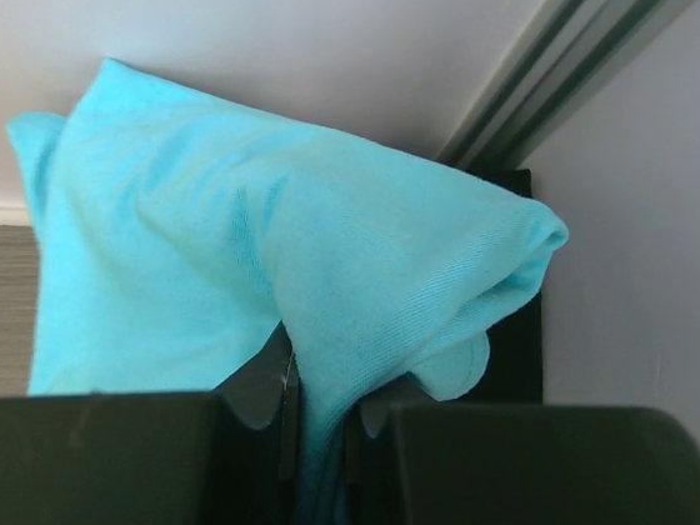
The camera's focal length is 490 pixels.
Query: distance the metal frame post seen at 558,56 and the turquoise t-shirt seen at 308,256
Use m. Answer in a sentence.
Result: Measured point to point, the metal frame post seen at 558,56 and the turquoise t-shirt seen at 308,256 are 0.17 m apart.
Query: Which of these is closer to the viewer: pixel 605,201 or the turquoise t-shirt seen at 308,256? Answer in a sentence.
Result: Of the two, pixel 605,201 and the turquoise t-shirt seen at 308,256, the one nearest the camera is the turquoise t-shirt seen at 308,256.
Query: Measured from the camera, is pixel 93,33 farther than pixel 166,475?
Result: Yes.
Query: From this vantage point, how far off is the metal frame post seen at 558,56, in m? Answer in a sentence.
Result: The camera sees the metal frame post seen at 558,56 at a depth of 0.23 m.
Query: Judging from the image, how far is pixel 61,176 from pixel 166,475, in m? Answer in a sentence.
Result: Pixel 166,475 lies at a distance from pixel 61,176 of about 0.24 m.
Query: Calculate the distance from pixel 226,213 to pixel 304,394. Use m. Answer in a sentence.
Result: Going straight from pixel 226,213 to pixel 304,394 covers 0.10 m.
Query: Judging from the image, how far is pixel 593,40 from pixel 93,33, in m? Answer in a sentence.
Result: Measured point to point, pixel 593,40 and pixel 93,33 are 0.22 m apart.
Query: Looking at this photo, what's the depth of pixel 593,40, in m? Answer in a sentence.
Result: Measured from the camera, pixel 593,40 is 0.21 m away.
